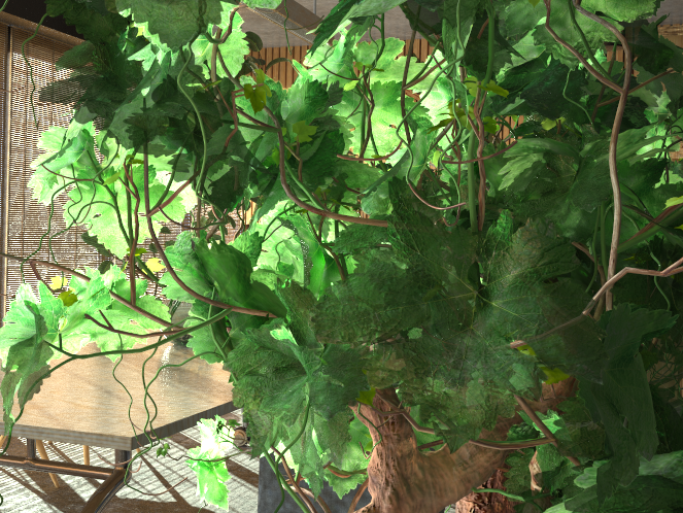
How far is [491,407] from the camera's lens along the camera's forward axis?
1.17ft

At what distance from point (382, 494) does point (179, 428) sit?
7.40 ft

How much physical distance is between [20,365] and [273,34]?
28.4 feet

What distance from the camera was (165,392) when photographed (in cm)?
328

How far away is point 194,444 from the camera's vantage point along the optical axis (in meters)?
6.53

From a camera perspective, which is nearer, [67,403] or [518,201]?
[518,201]

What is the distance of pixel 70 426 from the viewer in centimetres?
266

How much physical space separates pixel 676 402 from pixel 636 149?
218mm

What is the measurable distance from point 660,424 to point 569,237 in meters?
0.14

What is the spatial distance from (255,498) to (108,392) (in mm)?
2222

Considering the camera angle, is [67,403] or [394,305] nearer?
[394,305]

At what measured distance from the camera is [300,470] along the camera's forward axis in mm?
500

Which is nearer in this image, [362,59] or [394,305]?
[394,305]

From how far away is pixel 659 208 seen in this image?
62 centimetres

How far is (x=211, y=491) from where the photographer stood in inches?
54.6

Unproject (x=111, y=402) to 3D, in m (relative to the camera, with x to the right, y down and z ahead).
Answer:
(-0.77, 0.49, 3.07)

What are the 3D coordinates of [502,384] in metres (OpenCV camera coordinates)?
(0.06, 0.05, 0.35)

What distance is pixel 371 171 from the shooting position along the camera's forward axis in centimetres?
72

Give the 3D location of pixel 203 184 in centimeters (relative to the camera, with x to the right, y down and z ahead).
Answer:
(-9, -5, 59)

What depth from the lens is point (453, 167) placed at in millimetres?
791

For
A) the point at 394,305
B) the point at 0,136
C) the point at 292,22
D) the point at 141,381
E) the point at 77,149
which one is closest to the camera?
the point at 394,305

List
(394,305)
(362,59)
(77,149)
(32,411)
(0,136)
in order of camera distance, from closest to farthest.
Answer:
1. (394,305)
2. (77,149)
3. (362,59)
4. (32,411)
5. (0,136)

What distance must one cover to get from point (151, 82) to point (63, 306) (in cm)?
16
